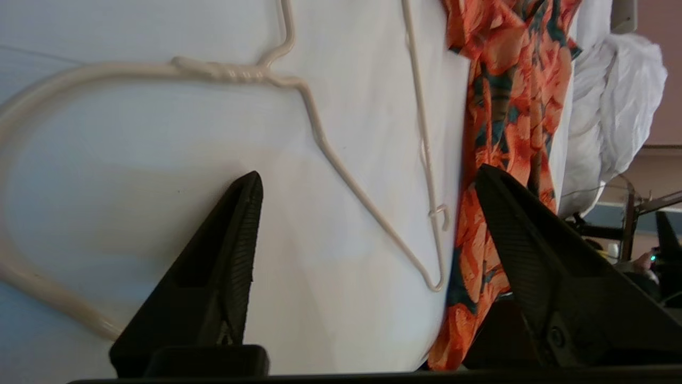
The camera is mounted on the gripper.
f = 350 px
Between the spot at pixel <265, 135> and the spot at pixel <45, 261>, which is at greater depth?

The spot at pixel <265, 135>.

Farther one, the spot at pixel <131, 158> or the spot at pixel <424, 281>?

The spot at pixel <424, 281> sits farther back.

Depth of the spot at pixel <83, 149> from the viewer, in centimetres?

Roughly 8.3 cm from the viewpoint.

Please compare the spot at pixel <638, 302> and the spot at pixel <582, 140> and say which is nearer to the camera.

The spot at pixel <638, 302>, I think.

How far does the spot at pixel <424, 281> sit from the spot at pixel <638, 302>, in centimetres?

Roughly 19.7 cm in a straight line.

What is the Euclidean distance between the spot at pixel <131, 158> and the spot at pixel <582, 140>, in centimetres?

It comes to 156.1 cm.

